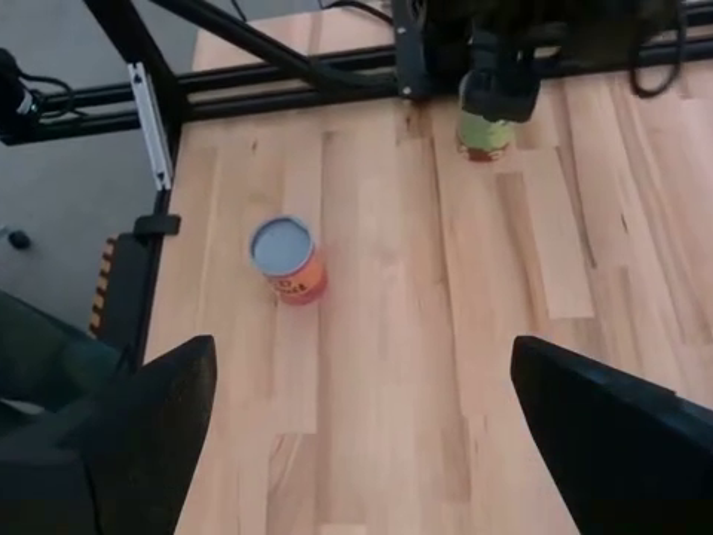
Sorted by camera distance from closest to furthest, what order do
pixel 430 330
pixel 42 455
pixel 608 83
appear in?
pixel 42 455, pixel 430 330, pixel 608 83

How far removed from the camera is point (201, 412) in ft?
0.306

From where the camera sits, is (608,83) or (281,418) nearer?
(281,418)

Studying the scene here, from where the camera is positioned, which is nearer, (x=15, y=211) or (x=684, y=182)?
(x=684, y=182)

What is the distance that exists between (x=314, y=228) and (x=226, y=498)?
297 mm

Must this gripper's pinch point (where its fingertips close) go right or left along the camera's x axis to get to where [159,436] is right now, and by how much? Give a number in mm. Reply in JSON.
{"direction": "left", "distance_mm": 35}

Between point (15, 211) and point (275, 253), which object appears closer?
point (275, 253)

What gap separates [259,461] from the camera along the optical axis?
460 mm

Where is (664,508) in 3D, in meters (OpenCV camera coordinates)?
(0.043, 0.034, 0.069)

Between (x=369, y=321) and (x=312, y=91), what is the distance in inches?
12.65

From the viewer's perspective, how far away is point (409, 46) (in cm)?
62.6

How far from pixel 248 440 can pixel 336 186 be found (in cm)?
30.2

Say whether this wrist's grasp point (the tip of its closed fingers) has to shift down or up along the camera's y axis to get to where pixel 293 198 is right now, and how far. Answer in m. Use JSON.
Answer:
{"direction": "up", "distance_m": 0.102}

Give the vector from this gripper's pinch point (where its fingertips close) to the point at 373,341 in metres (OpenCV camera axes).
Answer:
(0.013, 0.056, 0.388)

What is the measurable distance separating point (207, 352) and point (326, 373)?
0.402 metres

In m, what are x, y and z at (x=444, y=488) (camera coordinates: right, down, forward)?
(0.078, 0.197, 0.435)

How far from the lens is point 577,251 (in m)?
0.514

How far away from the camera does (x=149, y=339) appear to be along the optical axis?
0.526 m

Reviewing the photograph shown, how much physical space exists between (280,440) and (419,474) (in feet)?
0.444

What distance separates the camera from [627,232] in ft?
1.694

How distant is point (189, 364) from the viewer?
3.43 inches

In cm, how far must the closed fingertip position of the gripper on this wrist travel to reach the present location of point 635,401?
5.1

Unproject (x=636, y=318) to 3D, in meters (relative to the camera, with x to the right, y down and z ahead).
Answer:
(0.268, 0.049, 0.479)

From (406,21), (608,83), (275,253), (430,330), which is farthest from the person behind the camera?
(406,21)

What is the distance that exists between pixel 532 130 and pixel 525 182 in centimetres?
7.4

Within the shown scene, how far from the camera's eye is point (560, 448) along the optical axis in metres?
0.092

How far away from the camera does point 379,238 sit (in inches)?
21.52
